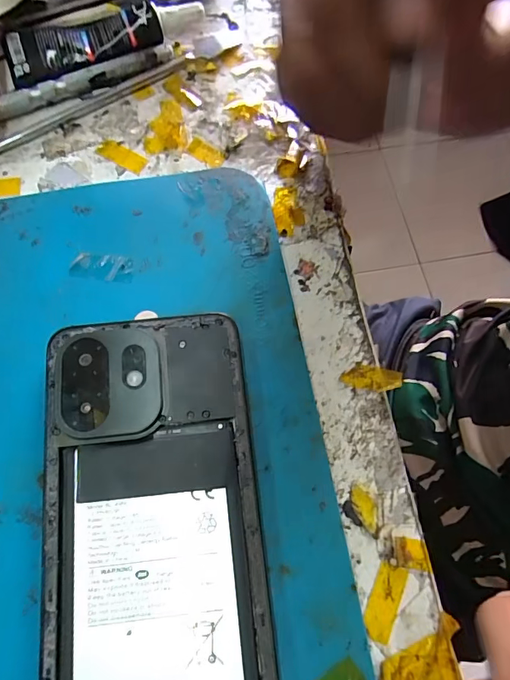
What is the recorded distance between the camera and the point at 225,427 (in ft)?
0.51

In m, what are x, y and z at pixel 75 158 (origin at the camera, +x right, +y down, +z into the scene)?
(-0.086, -0.085, 0.212)

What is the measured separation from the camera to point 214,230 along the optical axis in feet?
0.64

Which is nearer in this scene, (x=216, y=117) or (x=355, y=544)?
(x=355, y=544)

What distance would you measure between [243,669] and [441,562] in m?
0.34

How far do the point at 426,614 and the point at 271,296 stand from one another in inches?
5.18

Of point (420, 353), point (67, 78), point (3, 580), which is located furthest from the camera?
point (420, 353)

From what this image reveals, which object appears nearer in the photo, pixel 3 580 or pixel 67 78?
pixel 3 580

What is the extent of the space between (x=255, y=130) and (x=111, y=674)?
0.753 feet

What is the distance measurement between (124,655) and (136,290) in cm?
13.5

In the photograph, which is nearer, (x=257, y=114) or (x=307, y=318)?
(x=307, y=318)

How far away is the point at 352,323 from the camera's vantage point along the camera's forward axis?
18.3 centimetres

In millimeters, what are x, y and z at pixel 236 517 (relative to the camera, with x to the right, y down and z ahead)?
(-7, 63, 144)

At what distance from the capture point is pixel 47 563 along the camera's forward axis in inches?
5.30

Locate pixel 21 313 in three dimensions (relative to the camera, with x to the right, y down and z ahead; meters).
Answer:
(-0.099, -0.009, 0.179)

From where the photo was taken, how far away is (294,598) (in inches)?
5.54

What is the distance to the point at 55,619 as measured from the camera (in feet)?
0.42

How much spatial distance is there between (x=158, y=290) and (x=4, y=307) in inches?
2.57

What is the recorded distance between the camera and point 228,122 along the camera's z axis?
22.2 centimetres

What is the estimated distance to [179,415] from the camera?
156 mm

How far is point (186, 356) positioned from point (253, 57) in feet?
0.56

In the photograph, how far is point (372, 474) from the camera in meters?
0.16

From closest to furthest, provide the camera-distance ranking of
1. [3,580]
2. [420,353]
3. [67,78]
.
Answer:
[3,580], [67,78], [420,353]
